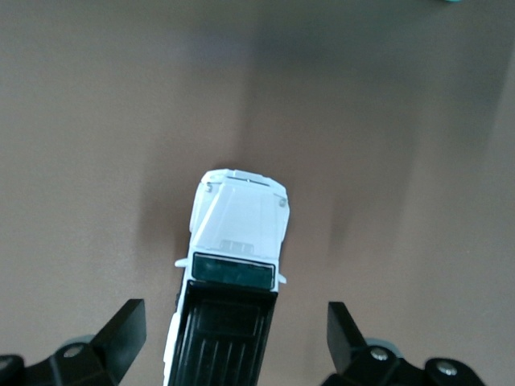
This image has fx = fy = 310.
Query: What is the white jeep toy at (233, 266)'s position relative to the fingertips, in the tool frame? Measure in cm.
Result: left: 0.2 cm, up: 2.7 cm, back: 1.2 cm
